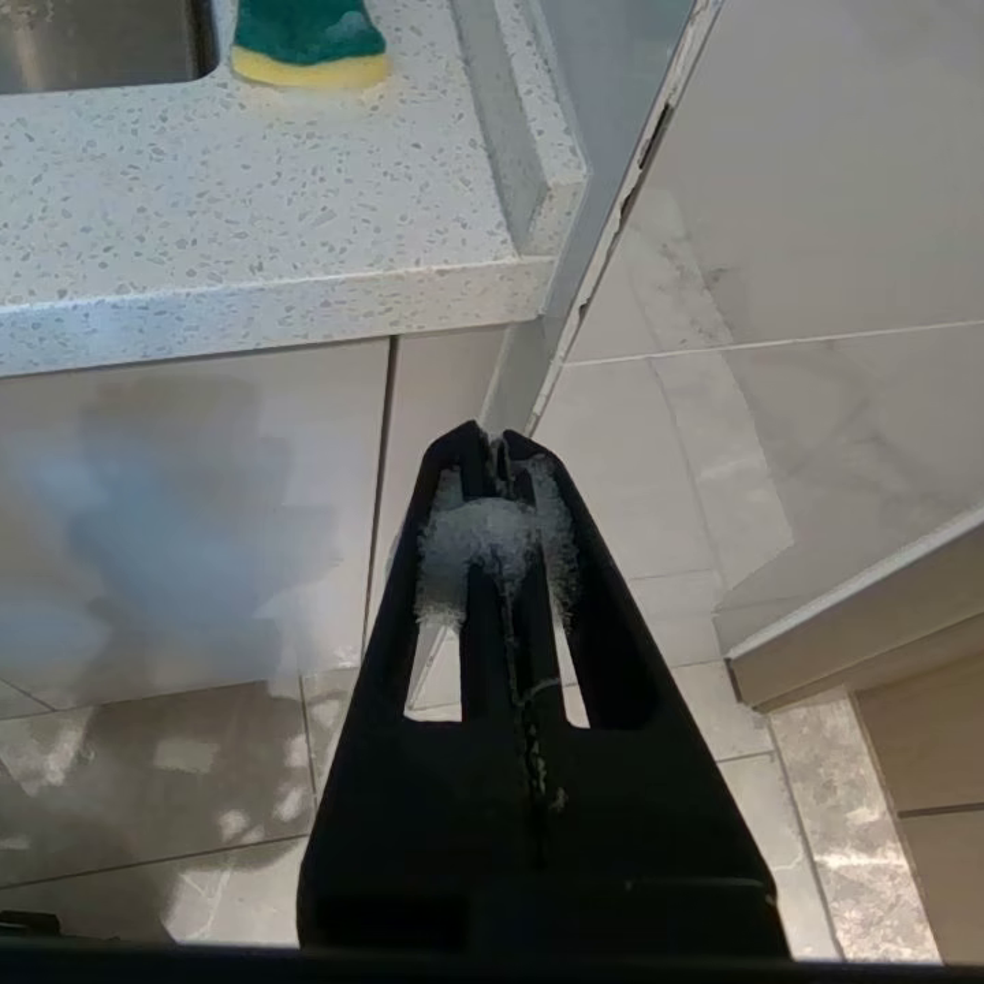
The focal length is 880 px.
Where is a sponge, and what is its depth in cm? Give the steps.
Pixel: (310, 45)
Opposite edges: (234, 44), (384, 44)
Size in pixels = 384 - 234 = 150 px
Actual size ≈ 5.4 cm
Distance from the camera = focal length × actual size / size in pixels = 880 × 5.4 / 150 = 31.7 cm
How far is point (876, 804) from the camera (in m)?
0.98
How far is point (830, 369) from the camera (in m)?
0.38
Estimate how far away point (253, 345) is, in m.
0.31
